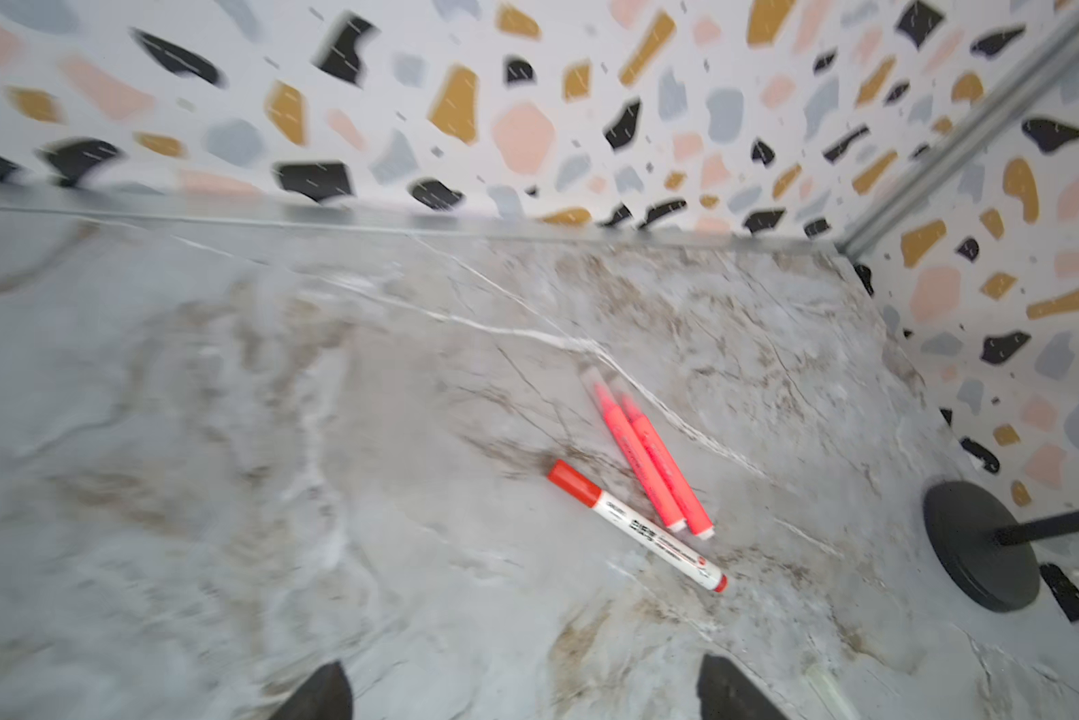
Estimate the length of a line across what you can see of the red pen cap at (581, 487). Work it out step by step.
True size ≈ 3.8 cm
Edge pixels: (552, 468), (598, 499)
Size in pixels = √((598 - 552)² + (499 - 468)²) = 55 px
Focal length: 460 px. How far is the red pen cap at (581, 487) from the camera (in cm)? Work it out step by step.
Distance from the camera = focal length · true size / size in pixels = 460 · 3.8 / 55 = 31.8 cm
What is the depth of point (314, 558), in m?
0.263
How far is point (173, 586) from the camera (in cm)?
23.8
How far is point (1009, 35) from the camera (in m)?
0.420
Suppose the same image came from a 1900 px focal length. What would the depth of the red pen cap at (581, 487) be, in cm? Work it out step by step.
Distance from the camera = focal length · true size / size in pixels = 1900 · 3.8 / 55 = 131.3 cm
